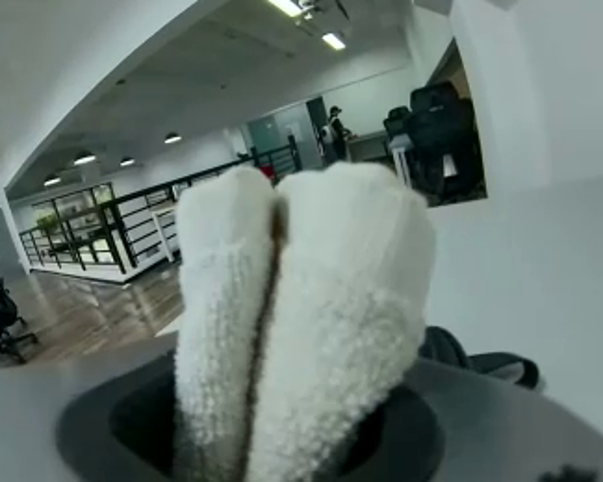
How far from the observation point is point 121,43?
1.663 metres

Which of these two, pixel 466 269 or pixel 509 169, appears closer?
pixel 466 269

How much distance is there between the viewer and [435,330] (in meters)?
0.211

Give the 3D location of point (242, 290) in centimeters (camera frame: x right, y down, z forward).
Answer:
(-1.3, 1.1, 6.3)

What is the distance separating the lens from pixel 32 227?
3858 mm

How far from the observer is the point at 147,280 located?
2958 mm

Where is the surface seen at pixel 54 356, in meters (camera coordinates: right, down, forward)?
(-1.888, 1.016, 1.680)

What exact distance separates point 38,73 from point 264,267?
14.966ft

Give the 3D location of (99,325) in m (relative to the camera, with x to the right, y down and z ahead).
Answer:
(-1.760, 0.824, 2.108)

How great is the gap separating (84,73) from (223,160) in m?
2.763

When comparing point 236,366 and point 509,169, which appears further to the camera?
point 509,169

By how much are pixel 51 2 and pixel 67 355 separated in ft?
12.265

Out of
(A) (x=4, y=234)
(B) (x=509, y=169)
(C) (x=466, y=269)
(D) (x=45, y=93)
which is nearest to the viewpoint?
(C) (x=466, y=269)

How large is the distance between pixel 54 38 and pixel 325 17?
12.567ft

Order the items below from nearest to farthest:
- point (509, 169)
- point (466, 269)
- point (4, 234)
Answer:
point (466, 269) → point (509, 169) → point (4, 234)

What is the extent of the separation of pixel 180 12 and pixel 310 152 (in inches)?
139.25

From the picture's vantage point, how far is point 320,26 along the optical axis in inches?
149.90

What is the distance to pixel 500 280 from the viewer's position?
1.178ft

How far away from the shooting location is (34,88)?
238.7 centimetres

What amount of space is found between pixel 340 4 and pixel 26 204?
6.559 metres

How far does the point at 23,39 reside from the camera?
1.983m

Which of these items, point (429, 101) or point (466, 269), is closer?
point (466, 269)

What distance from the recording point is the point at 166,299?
239.8 centimetres
